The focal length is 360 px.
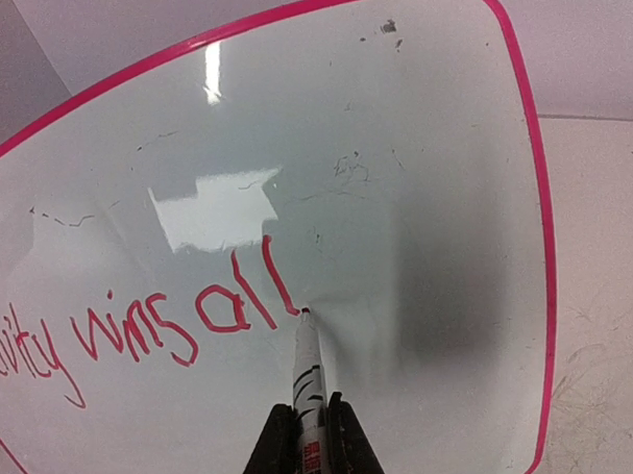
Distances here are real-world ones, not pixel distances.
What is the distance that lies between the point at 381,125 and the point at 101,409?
0.214 m

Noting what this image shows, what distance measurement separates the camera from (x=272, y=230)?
14.1 cm

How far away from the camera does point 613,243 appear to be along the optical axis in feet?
0.940

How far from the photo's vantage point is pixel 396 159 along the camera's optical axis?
0.434 ft

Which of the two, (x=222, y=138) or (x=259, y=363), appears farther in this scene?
(x=259, y=363)

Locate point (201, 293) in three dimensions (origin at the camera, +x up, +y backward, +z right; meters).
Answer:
(-0.024, -0.148, -0.049)

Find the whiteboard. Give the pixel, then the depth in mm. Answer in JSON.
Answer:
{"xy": [421, 196], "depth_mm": 136}

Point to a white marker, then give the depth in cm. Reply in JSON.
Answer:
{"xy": [308, 373], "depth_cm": 10.7}

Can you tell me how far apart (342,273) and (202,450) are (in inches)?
5.28

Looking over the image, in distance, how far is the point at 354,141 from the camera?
131mm

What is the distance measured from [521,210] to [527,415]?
121mm

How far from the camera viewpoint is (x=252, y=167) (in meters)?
0.135

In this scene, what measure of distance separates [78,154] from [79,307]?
0.252ft

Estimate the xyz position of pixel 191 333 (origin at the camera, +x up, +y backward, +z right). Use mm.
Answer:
(-44, -154, -57)

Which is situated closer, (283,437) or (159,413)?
(283,437)

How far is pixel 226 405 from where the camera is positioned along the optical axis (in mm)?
164

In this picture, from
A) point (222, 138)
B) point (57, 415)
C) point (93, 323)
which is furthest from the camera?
point (57, 415)

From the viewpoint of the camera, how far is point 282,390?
0.160 metres

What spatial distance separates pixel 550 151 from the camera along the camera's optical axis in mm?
388
